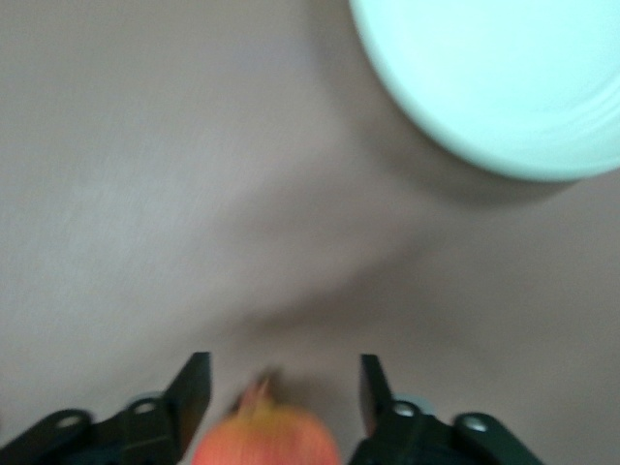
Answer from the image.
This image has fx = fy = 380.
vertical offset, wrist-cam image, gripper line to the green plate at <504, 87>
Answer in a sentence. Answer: The up/down offset of the green plate at <504, 87> from the tool axis, in the gripper frame, is 137 millimetres up.
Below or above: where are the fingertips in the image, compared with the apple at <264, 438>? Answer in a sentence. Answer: In the image, the fingertips are above the apple at <264, 438>.
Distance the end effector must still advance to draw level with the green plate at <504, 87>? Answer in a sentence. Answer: Looking down the gripper's axis, the fingertips are behind the green plate at <504, 87> by 63 millimetres.
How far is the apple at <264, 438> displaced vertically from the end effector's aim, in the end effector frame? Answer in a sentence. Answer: Aligning the fingers with the apple at <264, 438>, as seen in the wrist camera, takes a vertical move of 22 millimetres down.
